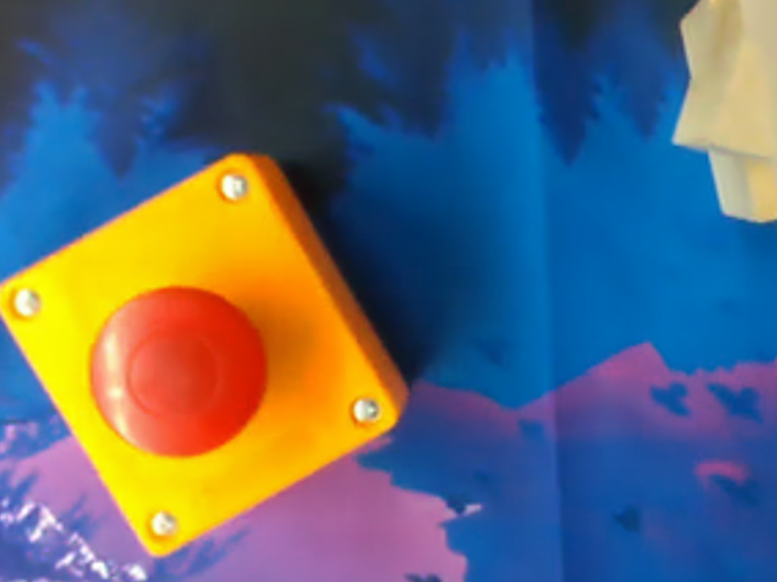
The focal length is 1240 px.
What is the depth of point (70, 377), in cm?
30.7
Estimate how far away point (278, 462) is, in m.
0.311
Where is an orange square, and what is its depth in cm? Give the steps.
Location: (218, 240)
Edge pixels: (124, 215), (283, 487)
Span in the image = sqrt((283 - 124)^2 + (487 - 215)^2) = 315 px
True span: about 7.8 cm
Distance from the camera = focal length * true span / span in the image = 1240 * 7.8 / 315 = 30.7 cm
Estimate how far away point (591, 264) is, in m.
0.370
